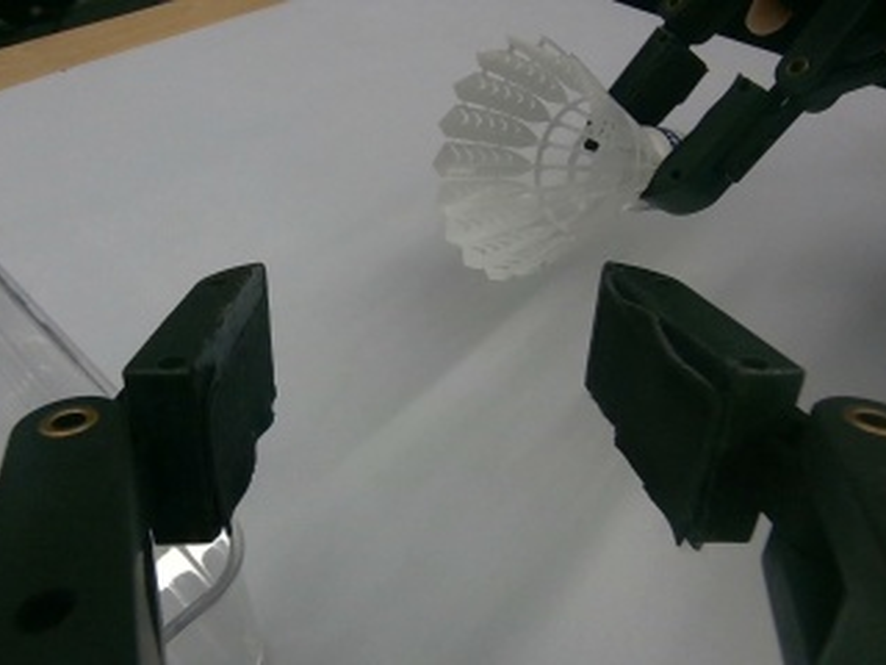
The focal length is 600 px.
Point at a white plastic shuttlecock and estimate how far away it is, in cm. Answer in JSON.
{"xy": [546, 159], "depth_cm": 17.9}
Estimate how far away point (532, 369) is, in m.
0.237
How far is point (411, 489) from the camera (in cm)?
20.0
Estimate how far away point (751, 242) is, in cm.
30.4
